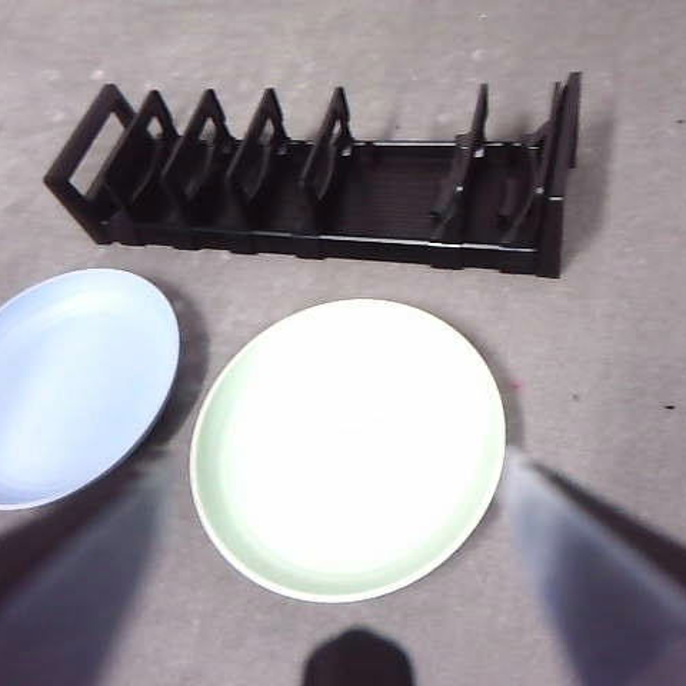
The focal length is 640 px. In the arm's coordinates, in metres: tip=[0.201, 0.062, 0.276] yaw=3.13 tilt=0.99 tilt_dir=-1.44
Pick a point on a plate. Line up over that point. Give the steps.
Plate: at (346, 463)
Spot straight below the gripper: (457, 684)
Offset right in the image ≈ -0.059 m
Offset up in the image ≈ 0.125 m
Image right, in the arm's axes = (cos(yaw), sin(yaw)) = (cos(3.13), sin(3.13)) = (-1.000, 0.012)
Image up, in the arm's axes = (-sin(yaw), cos(yaw)) = (-0.012, -1.000)
Move = offset right × image right + offset up × image up = -0.059 × (-1.000, 0.012) + 0.125 × (-0.012, -1.000) = (0.057, -0.126) m
New position = tip + move = (0.201, 0.062) + (0.057, -0.126) = (0.258, -0.064) m
Distance to move = √(0.057² + (-0.126)²) = 0.138 m
Lined up before moving (within 0.02 m)? 0.138 ≥ 0.02, so no
